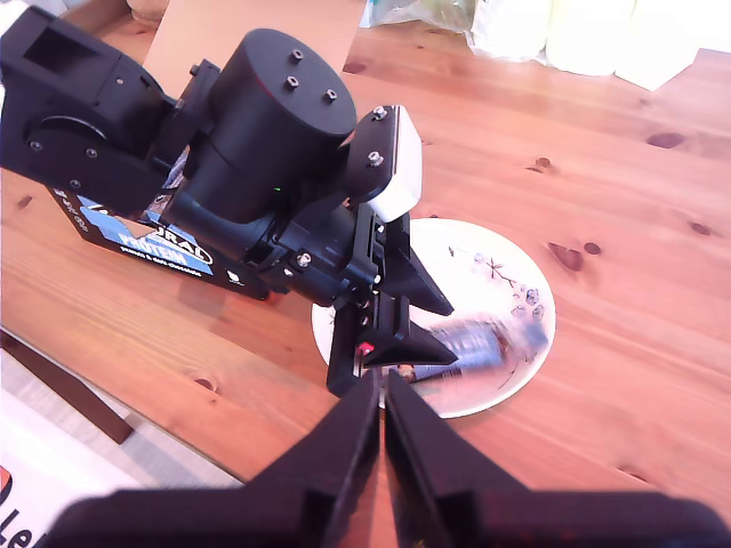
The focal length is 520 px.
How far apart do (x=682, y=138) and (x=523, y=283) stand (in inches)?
11.96

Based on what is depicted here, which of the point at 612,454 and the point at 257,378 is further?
the point at 257,378

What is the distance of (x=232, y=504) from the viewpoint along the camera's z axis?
0.055 m

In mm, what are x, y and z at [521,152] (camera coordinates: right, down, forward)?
(167, -141, 586)

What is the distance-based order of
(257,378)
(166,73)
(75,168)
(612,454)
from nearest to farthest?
(75,168)
(612,454)
(257,378)
(166,73)

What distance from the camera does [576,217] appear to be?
0.516 m

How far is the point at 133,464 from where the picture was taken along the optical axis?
1171mm

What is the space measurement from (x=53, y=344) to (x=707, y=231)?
61.5 centimetres

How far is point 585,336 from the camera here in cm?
43.1

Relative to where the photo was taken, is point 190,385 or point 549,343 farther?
point 190,385

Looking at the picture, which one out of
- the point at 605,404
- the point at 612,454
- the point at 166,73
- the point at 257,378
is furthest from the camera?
the point at 166,73

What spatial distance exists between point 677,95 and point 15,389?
1.513m

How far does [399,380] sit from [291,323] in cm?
35.0

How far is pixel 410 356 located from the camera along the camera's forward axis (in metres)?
0.326

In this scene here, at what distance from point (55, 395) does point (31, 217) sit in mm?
871

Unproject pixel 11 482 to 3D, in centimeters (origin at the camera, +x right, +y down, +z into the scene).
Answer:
(-26.1, 14.8, 37.2)

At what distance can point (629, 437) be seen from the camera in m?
0.376

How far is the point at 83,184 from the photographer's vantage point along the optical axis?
240 millimetres

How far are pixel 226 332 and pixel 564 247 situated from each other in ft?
1.064

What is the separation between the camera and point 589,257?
483 mm

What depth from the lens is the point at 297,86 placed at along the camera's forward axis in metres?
0.222

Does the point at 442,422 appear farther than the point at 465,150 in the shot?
No

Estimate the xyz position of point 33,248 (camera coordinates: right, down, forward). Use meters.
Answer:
(-0.359, -0.030, 0.549)
